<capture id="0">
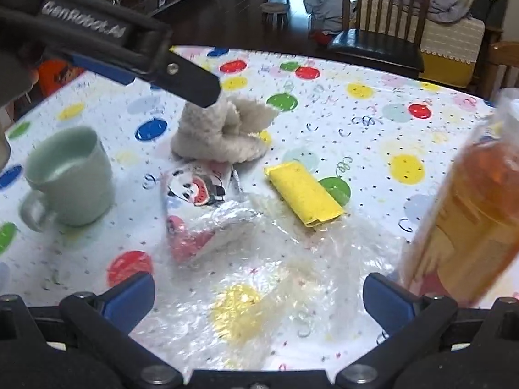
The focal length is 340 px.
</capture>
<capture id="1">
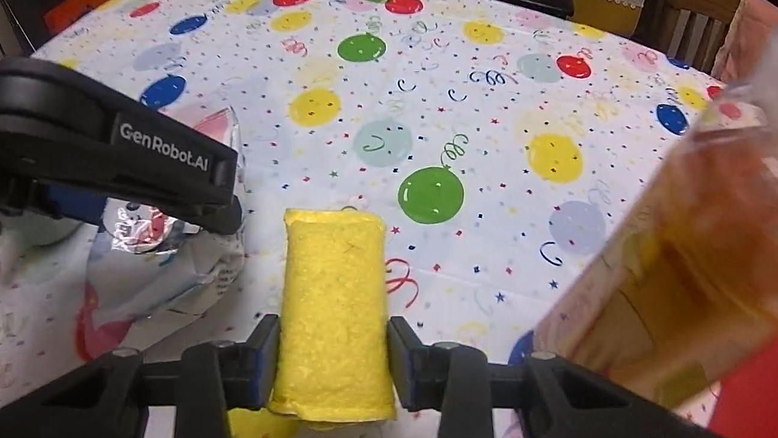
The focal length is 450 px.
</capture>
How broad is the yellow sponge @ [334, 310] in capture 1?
For the yellow sponge @ [334, 310] in capture 1, the width is 0.034 m.

